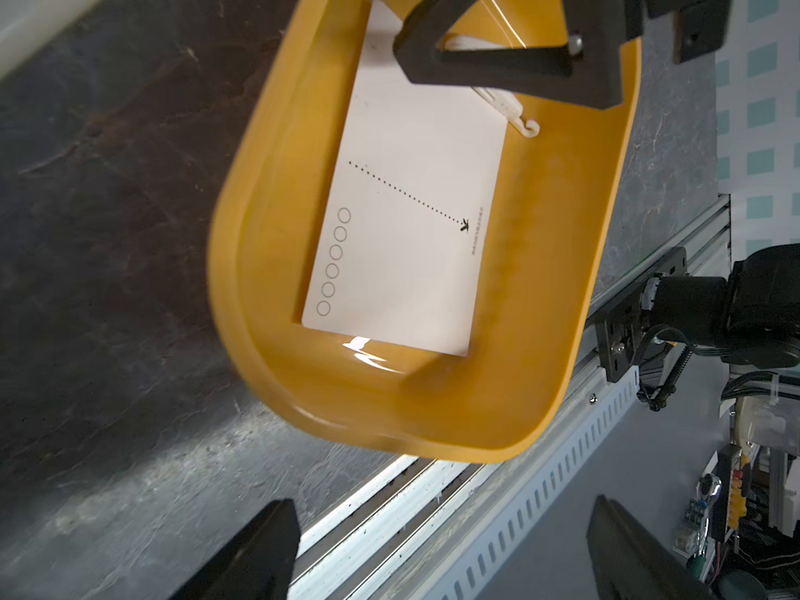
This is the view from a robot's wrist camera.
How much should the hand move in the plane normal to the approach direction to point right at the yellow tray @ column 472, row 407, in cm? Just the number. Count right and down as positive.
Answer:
[1.8, 4.1]
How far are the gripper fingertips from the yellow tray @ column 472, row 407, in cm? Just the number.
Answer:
10.0
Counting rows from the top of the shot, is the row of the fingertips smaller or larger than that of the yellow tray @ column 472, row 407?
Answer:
larger
